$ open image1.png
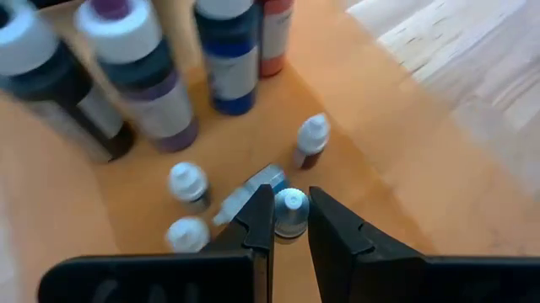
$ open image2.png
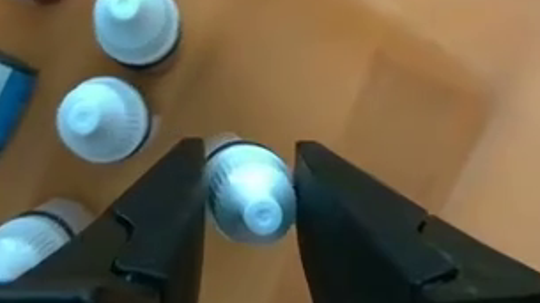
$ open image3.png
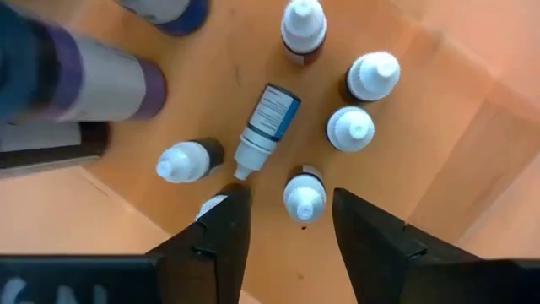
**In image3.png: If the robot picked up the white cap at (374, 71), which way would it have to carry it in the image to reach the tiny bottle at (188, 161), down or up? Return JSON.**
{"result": "down"}

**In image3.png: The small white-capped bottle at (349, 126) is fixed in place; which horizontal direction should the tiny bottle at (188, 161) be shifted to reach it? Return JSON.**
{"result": "right"}

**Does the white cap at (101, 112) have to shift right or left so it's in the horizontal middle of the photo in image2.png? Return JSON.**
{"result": "right"}

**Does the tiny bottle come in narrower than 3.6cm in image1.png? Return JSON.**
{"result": true}

